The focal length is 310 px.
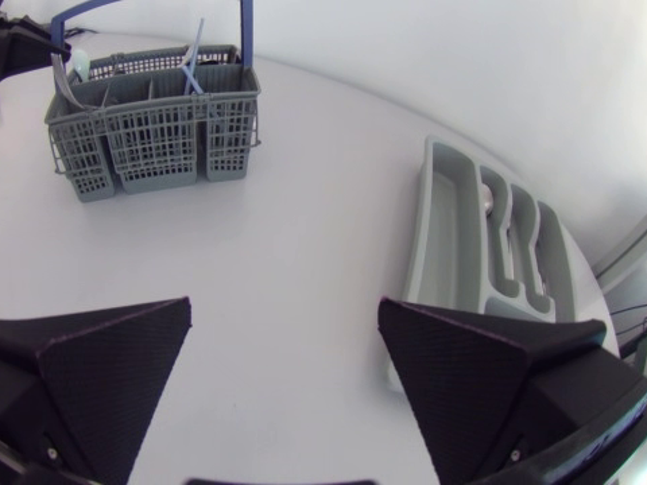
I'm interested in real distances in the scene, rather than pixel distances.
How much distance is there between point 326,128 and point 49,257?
42.5 centimetres

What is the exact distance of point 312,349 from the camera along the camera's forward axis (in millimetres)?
259

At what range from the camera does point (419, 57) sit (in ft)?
1.676

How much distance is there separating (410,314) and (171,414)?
0.697 ft

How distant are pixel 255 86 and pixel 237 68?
0.056m

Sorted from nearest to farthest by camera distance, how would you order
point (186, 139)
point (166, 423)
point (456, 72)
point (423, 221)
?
point (166, 423) < point (186, 139) < point (423, 221) < point (456, 72)

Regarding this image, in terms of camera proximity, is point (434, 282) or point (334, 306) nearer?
point (334, 306)

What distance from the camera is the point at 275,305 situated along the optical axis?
274 mm

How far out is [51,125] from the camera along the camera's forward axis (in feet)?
0.604

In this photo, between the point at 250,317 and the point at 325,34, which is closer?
the point at 250,317

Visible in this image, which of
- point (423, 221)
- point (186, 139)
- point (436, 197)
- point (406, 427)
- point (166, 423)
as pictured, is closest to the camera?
point (166, 423)

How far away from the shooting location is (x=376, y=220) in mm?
371

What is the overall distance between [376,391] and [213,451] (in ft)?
0.484

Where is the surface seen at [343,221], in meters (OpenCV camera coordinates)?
(0.023, -0.024, 0.356)

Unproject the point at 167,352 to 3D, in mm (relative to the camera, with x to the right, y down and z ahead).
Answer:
(-47, 35, 81)

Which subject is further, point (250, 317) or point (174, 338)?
point (250, 317)

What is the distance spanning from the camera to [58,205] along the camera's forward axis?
258mm

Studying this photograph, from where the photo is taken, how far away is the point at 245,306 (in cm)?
26.6

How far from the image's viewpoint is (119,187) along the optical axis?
0.297 meters

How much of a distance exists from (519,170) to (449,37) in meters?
0.351

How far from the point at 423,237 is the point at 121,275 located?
0.991 feet

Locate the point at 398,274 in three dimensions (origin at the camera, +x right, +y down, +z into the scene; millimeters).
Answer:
(83, 35, 331)

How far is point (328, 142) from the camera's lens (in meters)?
0.441
